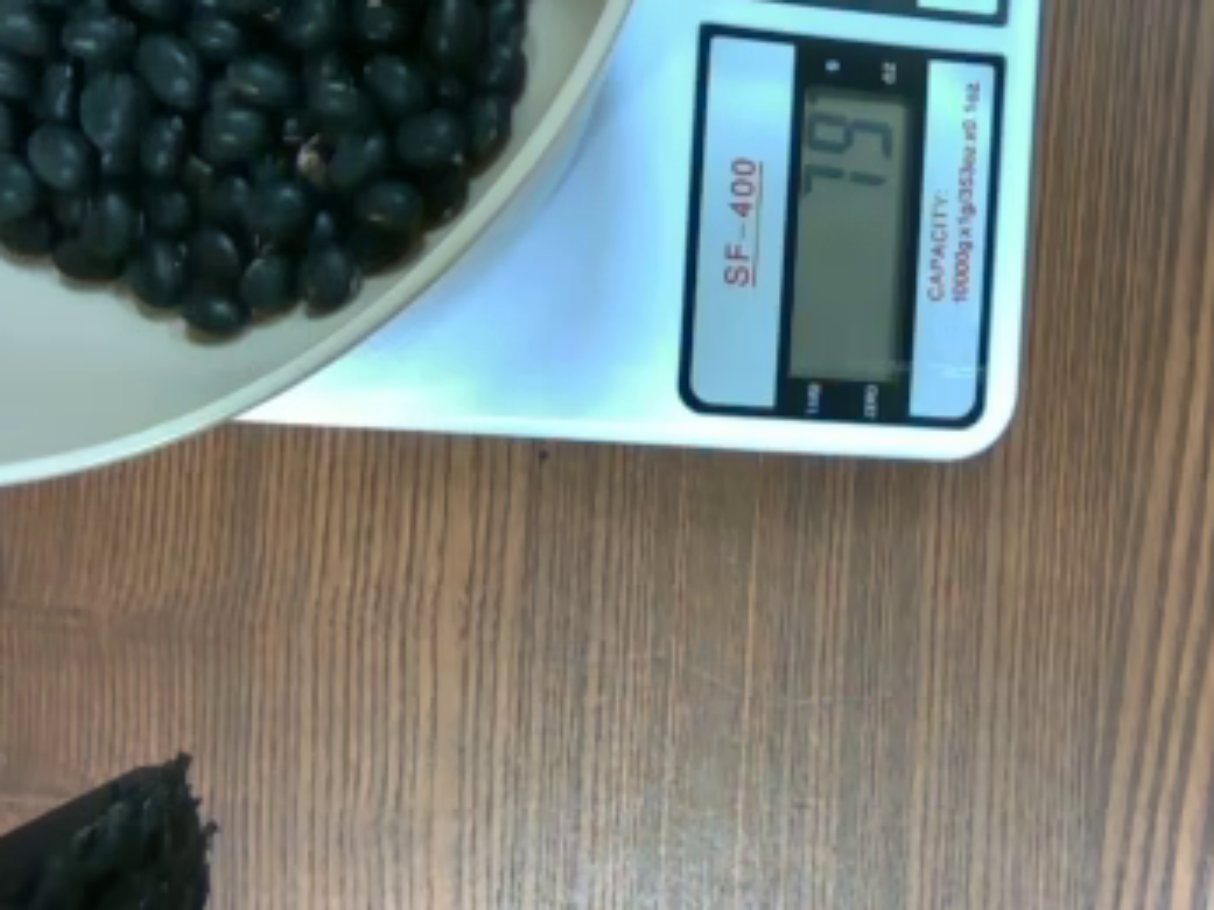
[request] how long the display at pixel (844,348) in real life
Measure in meters.
[reply] around 0.051 m
[request] Ignore everything else; how wide is the display at pixel (844,348)? Measure in meters.
[reply] around 0.019 m
